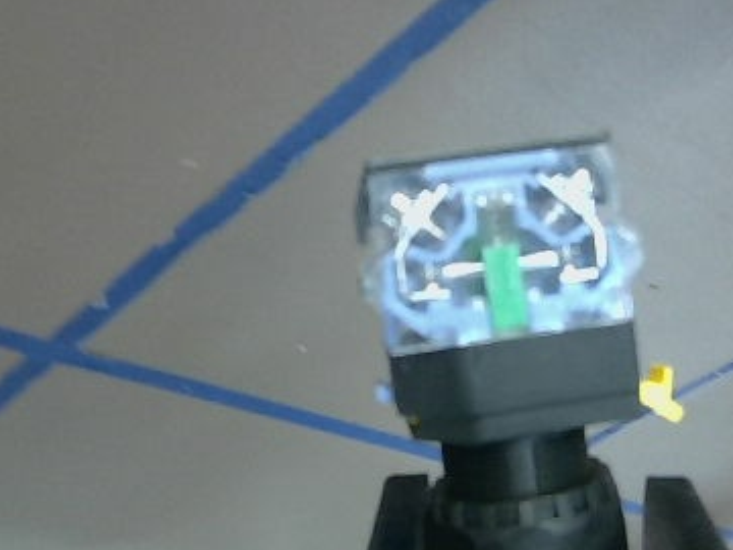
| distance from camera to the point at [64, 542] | 41.7 centimeters |
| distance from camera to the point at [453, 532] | 12.5 centimeters |
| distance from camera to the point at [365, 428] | 38.0 centimeters |
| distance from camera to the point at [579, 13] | 22.3 centimeters |
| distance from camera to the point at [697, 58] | 24.1 centimeters |
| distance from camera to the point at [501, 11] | 21.9 centimeters |
